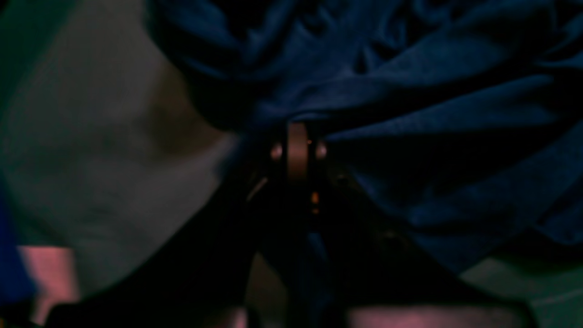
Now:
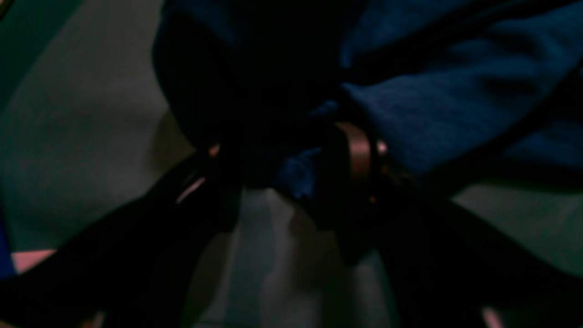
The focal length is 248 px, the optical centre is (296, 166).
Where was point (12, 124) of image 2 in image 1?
[58, 150]
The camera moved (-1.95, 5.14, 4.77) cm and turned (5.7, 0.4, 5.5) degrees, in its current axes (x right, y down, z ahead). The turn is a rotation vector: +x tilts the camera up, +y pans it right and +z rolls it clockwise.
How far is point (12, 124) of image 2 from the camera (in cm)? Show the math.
Same point in image 1: (58, 150)
Lens distortion: too large to triangulate
Depth ~ 14.9 cm
